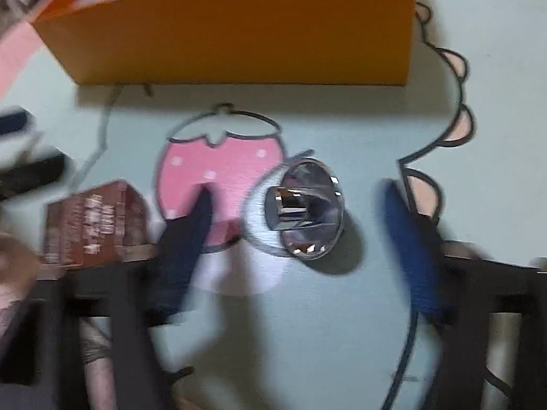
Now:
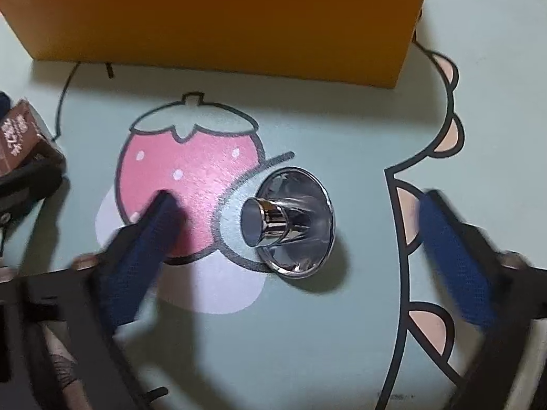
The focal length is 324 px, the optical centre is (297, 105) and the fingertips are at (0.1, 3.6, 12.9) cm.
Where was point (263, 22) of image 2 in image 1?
[277, 36]
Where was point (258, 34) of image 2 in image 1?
[275, 47]
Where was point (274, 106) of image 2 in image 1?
[296, 110]
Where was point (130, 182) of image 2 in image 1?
[169, 184]
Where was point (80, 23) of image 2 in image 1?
[118, 49]
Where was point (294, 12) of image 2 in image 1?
[302, 24]
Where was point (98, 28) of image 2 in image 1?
[135, 52]
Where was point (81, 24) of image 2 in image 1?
[118, 51]
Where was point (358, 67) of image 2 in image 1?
[368, 69]
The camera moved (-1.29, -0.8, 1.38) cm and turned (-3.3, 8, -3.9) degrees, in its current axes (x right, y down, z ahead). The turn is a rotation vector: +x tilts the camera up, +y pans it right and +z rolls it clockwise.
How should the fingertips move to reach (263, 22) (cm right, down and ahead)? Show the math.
Match in image 1: (277, 36)
Lens distortion: small
Corrected for the turn = (277, 36) rotated by (3.3, -8, 3.9) degrees = (236, 12)
Shift in x = 236 - 263 = -27 px
Pixels from centre = 236 - 297 = -61 px
Depth = (focal length · move right - pixels from centre · move ahead) / shift = (324 · (-1.29) - (-61) · 1.38) / (-27) = (-417.96 - (-84.18)) / (-27) = -333.78 / (-27) = 12.4 cm
Right of the camera = (x - centre x) · depth / focal length = (263 - 297) · 12.4 / 324 = -1.3 cm
Down from the camera = (y - centre y) · depth / focal length = (22 - 105) · 12.4 / 324 = -3.2 cm
From the fingertips = (right, down, depth) - fingertips = (-1.3, -3.2, 12.4) - (0.1, 3.6, 12.9) = (-1.4, -6.8, -0.5) cm
Between the fingers? no
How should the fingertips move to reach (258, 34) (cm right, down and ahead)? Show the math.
Match in image 1: (275, 47)
Lens distortion: small
Corrected for the turn = (275, 47) rotated by (3.3, -8, 3.9) degrees = (233, 23)
Shift in x = 233 - 258 = -25 px
Pixels from centre = 233 - 297 = -64 px
Depth = (focal length · move right - pixels from centre · move ahead) / shift = (324 · (-1.29) - (-64) · 1.38) / (-25) = (-417.96 - (-88.32)) / (-25) = -329.64 / (-25) = 13.2 cm
Right of the camera = (x - centre x) · depth / focal length = (258 - 297) · 13.2 / 324 = -1.6 cm
Down from the camera = (y - centre y) · depth / focal length = (34 - 105) · 13.2 / 324 = -2.9 cm
From the fingertips = (right, down, depth) - fingertips = (-1.6, -2.9, 13.2) - (0.1, 3.6, 12.9) = (-1.7, -6.5, 0.3) cm
Between the fingers? no
